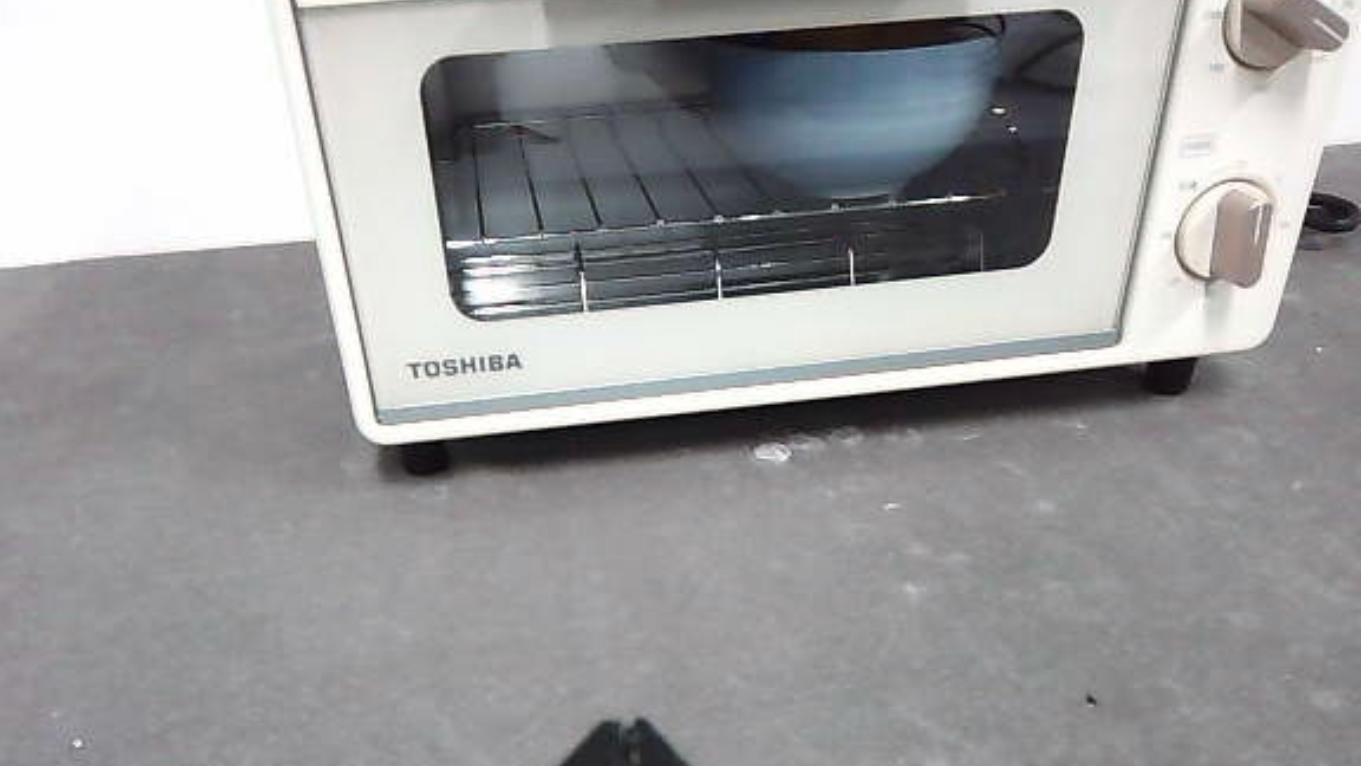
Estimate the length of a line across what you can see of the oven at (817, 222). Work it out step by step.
Real size ~ 35.4 cm
Endpoints: (315, 222), (1310, 222)
Apparent size = 1310 - 315 = 995 px
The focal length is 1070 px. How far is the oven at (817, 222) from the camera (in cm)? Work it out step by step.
Distance = focal length * real size / apparent size = 1070 * 35.4 / 995 = 38.1 cm
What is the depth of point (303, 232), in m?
0.697
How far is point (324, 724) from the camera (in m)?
0.307
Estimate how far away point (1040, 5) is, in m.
0.345
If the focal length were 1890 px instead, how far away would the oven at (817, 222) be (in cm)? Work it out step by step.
Distance = focal length * real size / apparent size = 1890 * 35.4 / 995 = 67.2 cm
